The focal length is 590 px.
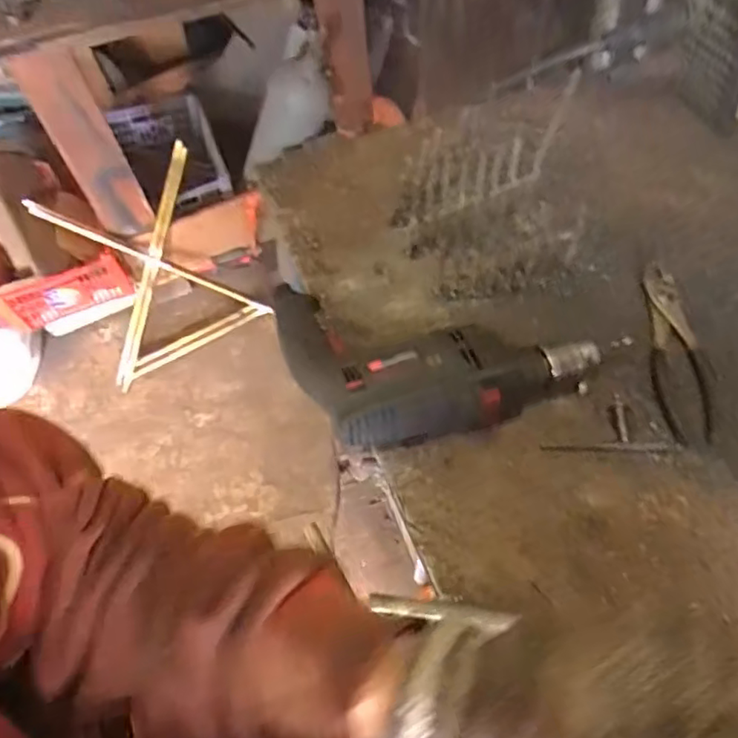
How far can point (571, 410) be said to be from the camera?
530mm

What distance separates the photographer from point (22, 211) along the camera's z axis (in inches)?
50.81

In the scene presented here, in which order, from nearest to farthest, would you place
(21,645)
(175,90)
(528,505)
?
(21,645) → (528,505) → (175,90)

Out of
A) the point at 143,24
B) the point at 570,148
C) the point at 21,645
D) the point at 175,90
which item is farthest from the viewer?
the point at 175,90

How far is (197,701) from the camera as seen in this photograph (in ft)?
0.768

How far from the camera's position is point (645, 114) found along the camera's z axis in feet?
2.284

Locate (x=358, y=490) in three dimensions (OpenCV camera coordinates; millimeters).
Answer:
(-26, 291, 1405)

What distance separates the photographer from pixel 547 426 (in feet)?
1.718

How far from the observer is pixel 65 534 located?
10.49 inches

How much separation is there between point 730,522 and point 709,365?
149 mm

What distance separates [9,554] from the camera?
23.9 centimetres

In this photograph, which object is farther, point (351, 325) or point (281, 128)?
point (281, 128)

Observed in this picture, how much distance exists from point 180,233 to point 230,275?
0.232 m

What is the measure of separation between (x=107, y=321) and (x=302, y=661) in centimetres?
154.1

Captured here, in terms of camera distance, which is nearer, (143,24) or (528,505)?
(528,505)

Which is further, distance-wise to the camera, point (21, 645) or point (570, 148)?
point (570, 148)

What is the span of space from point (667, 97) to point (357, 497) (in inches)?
40.17

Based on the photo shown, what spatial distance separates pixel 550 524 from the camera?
0.482 metres

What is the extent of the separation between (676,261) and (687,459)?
0.757 ft

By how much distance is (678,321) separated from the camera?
0.566m

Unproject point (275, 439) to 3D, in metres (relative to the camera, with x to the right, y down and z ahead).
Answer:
(-0.233, 0.177, 1.465)

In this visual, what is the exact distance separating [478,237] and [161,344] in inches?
46.31

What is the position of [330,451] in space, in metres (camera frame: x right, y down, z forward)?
(-0.094, 0.201, 1.438)
